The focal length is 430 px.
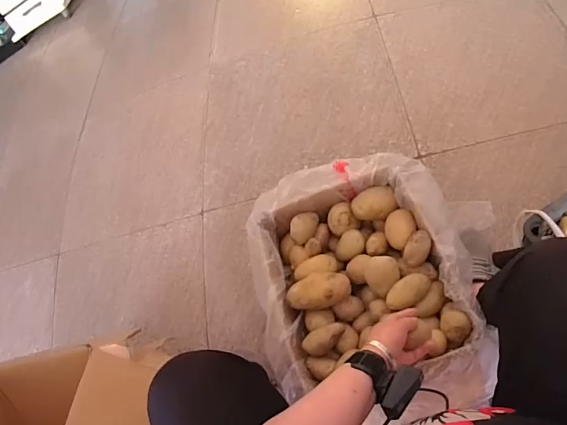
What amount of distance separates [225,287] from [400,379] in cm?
62.2

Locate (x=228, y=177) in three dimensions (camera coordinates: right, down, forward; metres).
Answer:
(-0.155, -0.095, 1.190)

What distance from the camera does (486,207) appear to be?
903mm

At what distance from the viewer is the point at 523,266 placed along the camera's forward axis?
1.431ft

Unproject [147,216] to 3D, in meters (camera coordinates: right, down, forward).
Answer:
(-0.402, 0.015, 1.225)

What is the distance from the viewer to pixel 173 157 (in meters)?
1.301

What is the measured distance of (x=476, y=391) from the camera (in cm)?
64.0

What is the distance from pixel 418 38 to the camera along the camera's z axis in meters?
1.206

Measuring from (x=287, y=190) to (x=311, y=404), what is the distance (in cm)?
50.6

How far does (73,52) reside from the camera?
1.929 metres

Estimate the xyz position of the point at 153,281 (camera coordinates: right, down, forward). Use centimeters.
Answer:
(-35.6, 18.4, 112.4)

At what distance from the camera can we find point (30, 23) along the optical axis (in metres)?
2.097

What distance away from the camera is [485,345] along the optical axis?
622 millimetres

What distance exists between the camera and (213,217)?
3.748ft
